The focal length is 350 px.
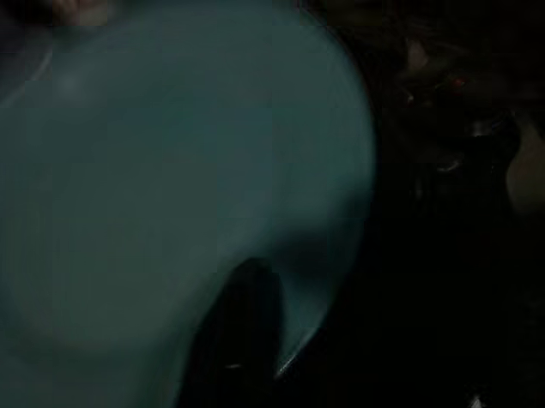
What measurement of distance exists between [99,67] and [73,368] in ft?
0.469

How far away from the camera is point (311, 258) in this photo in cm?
11.2

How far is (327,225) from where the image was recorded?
11.3cm

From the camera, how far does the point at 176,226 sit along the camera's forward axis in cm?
13.8

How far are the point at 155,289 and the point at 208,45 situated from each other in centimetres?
10.9

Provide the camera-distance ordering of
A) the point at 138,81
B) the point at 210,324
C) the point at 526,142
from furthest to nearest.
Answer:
the point at 138,81 → the point at 526,142 → the point at 210,324

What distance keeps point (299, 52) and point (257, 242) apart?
0.075 m

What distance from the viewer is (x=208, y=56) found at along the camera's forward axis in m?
0.158

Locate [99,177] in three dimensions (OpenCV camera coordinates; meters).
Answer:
(-0.076, -0.011, 0.154)

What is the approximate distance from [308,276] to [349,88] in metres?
0.070

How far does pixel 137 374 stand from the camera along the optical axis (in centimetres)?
10.9

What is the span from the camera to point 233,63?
150mm

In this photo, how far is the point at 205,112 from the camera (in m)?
0.150

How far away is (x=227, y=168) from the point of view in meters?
0.141

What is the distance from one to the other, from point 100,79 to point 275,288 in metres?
0.149

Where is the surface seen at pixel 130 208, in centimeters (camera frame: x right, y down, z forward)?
(-6.1, 0.2, 14.9)

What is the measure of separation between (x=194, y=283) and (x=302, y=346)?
0.040m

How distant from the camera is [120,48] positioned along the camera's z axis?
0.599 ft

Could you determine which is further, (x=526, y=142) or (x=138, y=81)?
(x=138, y=81)

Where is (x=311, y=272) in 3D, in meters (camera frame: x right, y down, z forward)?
(0.012, 0.021, 0.108)

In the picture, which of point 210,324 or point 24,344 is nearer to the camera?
point 210,324

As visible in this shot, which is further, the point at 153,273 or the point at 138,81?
the point at 138,81

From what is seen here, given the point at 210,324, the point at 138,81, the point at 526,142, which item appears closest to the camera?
the point at 210,324
